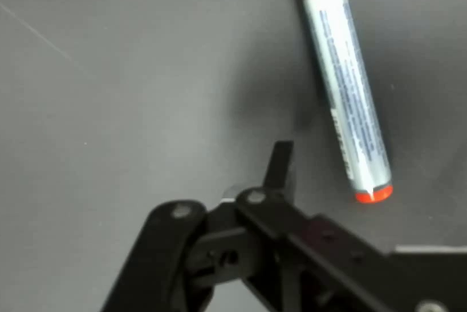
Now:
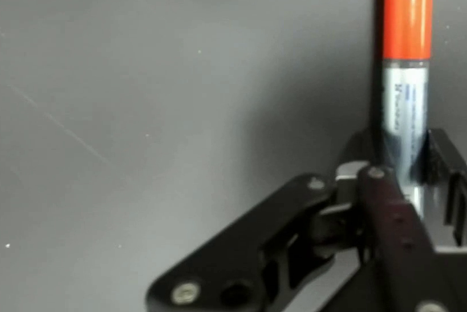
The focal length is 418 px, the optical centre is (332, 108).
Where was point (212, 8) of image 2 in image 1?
out of view
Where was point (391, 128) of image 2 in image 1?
moved
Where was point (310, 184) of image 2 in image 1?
on the gripper
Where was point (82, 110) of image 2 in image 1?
[37, 4]
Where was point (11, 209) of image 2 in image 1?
out of view
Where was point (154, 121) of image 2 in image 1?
[111, 15]
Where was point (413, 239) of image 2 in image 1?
on the gripper
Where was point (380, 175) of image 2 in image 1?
on the gripper
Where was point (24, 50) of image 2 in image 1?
out of view
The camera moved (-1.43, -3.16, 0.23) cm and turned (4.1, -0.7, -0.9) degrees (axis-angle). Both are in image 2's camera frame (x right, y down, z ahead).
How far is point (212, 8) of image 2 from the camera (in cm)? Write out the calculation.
Same point in image 1: out of view, so can't triangulate
Depth by eye ≈ 16.4 cm
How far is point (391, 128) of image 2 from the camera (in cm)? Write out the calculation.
Same point in image 1: it moved, so can't triangulate
Depth by eye ≈ 16.1 cm
